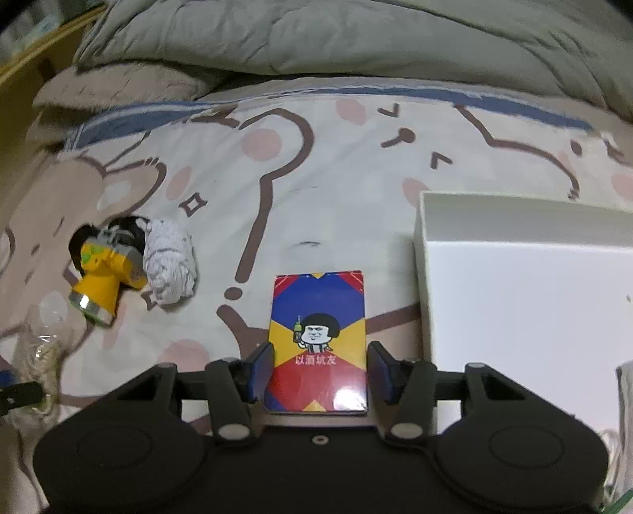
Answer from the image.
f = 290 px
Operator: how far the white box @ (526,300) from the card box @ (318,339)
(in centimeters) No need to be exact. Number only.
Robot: 15
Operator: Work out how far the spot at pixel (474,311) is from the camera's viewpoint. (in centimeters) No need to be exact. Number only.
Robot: 18
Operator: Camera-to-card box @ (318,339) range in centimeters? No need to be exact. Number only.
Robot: 17
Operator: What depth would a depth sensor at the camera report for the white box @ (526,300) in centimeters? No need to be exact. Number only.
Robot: 18
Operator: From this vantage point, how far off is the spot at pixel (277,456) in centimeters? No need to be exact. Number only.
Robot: 5
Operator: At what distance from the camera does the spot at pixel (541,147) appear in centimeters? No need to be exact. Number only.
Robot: 25
